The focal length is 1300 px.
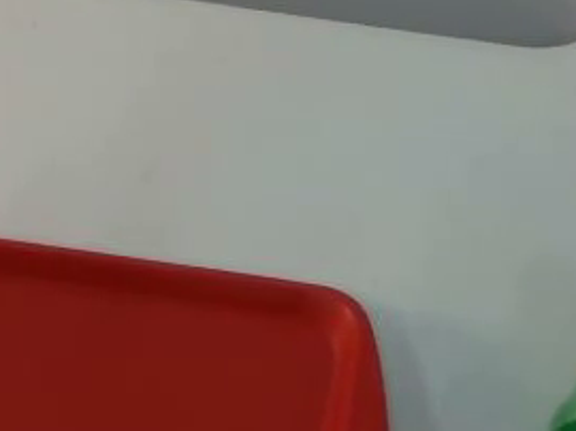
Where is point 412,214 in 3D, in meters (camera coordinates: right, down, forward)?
(0.057, -0.001, 0.594)

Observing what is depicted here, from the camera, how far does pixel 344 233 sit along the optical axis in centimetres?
59.1

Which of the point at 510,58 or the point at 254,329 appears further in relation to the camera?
the point at 510,58

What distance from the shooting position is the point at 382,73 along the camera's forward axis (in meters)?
0.643

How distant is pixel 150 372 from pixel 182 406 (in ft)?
0.073

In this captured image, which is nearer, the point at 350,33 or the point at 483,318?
the point at 483,318

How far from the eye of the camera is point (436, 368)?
0.547 metres

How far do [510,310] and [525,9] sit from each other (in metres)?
0.181

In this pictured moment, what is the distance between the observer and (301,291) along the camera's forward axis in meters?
0.559

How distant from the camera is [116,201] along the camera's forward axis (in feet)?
2.011

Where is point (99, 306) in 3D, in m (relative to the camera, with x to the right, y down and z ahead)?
(-0.082, 0.040, 0.578)

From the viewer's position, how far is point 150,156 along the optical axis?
0.626m

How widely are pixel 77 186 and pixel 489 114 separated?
0.196 metres

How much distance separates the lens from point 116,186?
618mm

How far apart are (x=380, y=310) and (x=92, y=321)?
125 millimetres

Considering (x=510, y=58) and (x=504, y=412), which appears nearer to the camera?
(x=504, y=412)

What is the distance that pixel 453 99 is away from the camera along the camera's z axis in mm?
629

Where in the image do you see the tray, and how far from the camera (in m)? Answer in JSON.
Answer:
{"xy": [35, 408], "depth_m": 0.552}
